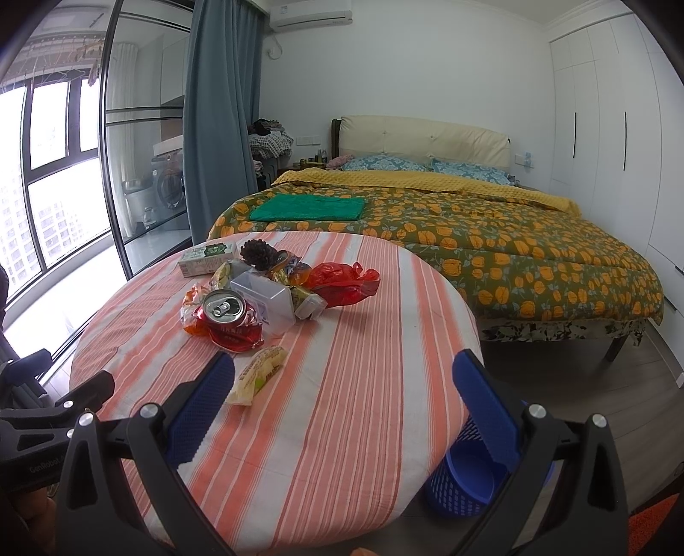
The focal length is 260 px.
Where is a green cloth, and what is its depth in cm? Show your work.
Position in the image: (283, 207)
Edge pixels: (255, 208), (363, 207)
Size in the image = sqrt((363 - 255)^2 + (208 - 207)^2) = 108 px
Actual size: about 35.3 cm
Distance from the camera = focal length * actual size / size in the image = 260 * 35.3 / 108 = 85.0 cm
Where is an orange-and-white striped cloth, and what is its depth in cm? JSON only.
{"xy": [333, 448], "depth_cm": 19.6}
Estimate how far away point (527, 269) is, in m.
0.577
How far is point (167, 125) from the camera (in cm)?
198.9
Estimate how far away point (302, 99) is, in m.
2.171
